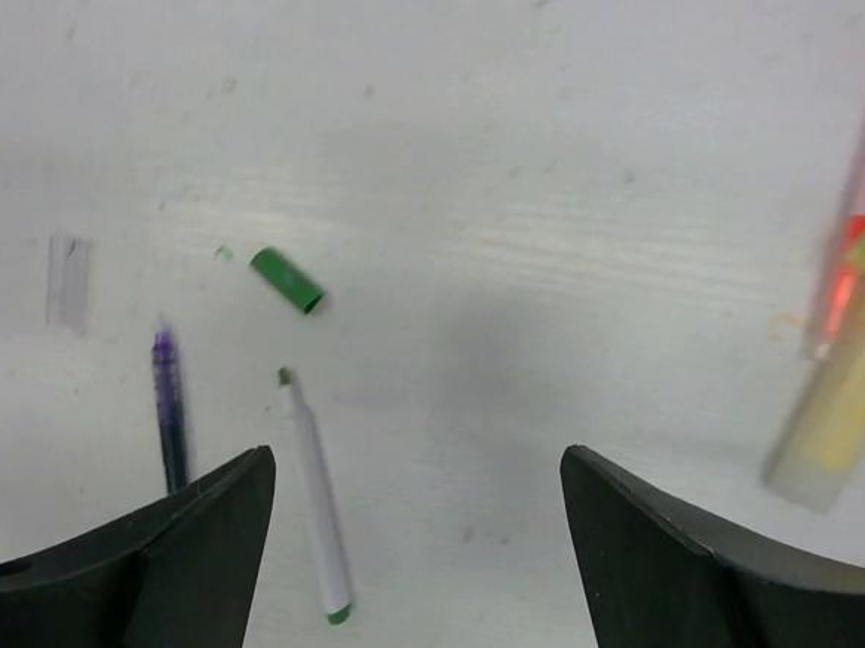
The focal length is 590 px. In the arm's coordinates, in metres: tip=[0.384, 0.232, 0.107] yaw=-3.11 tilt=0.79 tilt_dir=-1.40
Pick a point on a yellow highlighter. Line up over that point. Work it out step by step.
Yellow highlighter: pixel (834, 426)
Going straight down, the gripper lands at: (452, 387)
Error right in the image ≈ 0.147 m
Error up in the image ≈ -0.013 m
Image right, in the arm's axes = (cos(yaw), sin(yaw)) = (cos(-3.11), sin(-3.11)) = (-1.000, -0.032)
Image up, in the arm's axes = (-sin(yaw), cos(yaw)) = (0.032, -1.000)
Move = error right × image right + error up × image up = 0.147 × (-1.000, -0.032) + (-0.013) × (0.032, -1.000) = (-0.147, 0.008) m
New position = tip + move = (0.384, 0.232) + (-0.147, 0.008) = (0.237, 0.240) m
Distance to move = √((-0.147)² + 0.008²) = 0.147 m
Lined up to begin with (within 0.02 m)? 0.147 ≥ 0.02, so no
